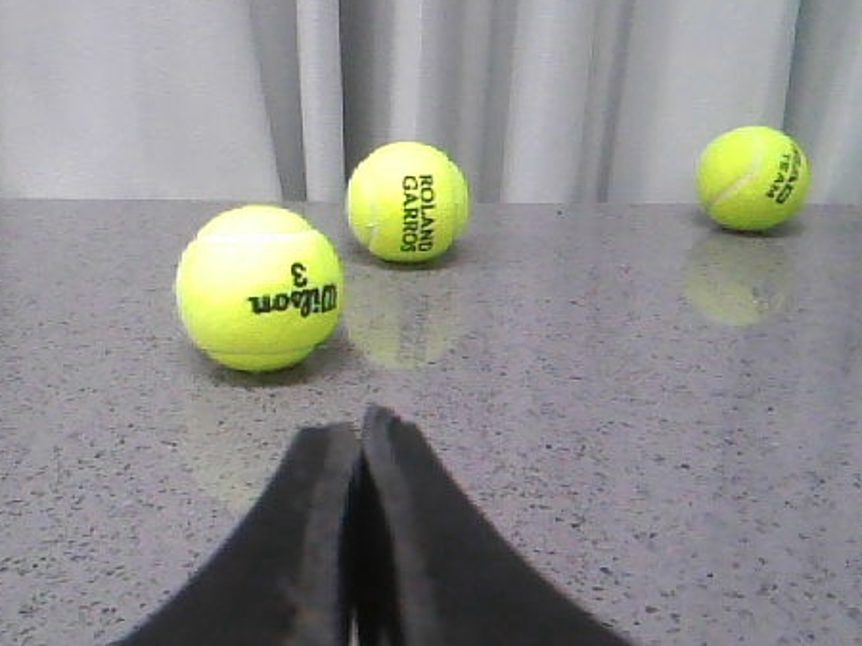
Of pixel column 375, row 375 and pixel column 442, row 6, pixel column 442, row 6 is higher.
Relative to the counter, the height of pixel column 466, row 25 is 0.12 meters.
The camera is 0.17 meters above the counter.
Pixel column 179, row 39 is 0.11 meters above the counter.
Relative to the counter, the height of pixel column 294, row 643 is 0.12 meters.
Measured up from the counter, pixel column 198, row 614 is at 0.12 meters.
